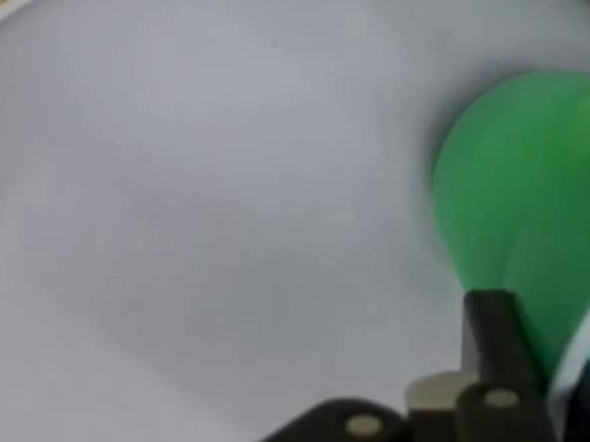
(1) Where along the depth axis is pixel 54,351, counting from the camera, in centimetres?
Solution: 24.5 cm
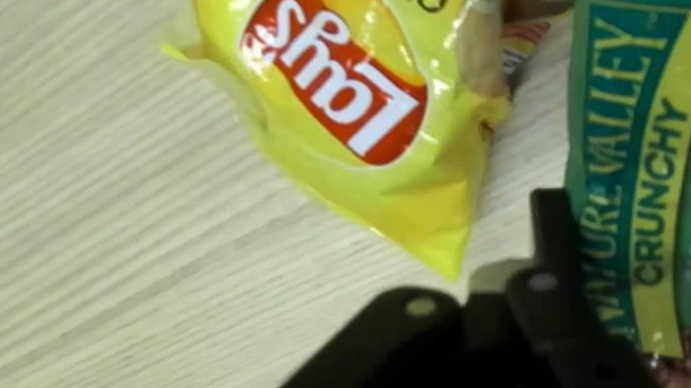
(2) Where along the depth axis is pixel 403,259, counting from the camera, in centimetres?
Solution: 31.2 cm
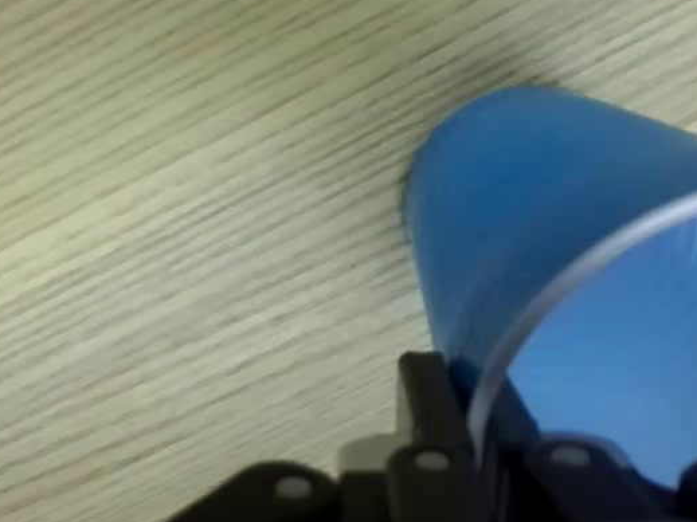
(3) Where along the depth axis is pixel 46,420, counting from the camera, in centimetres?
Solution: 25.8 cm
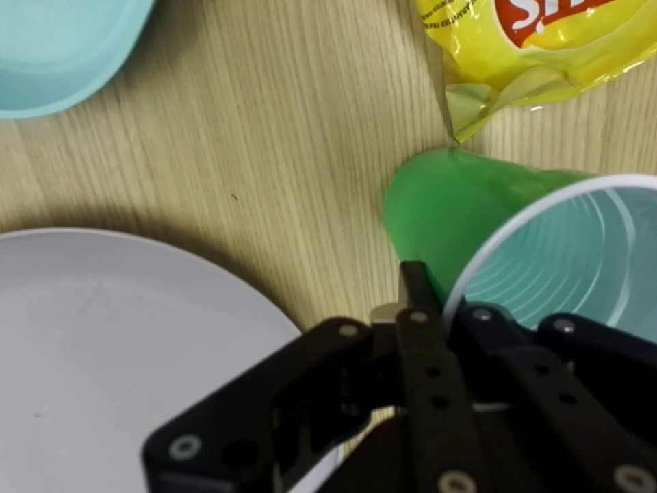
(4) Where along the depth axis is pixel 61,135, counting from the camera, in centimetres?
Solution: 23.4 cm
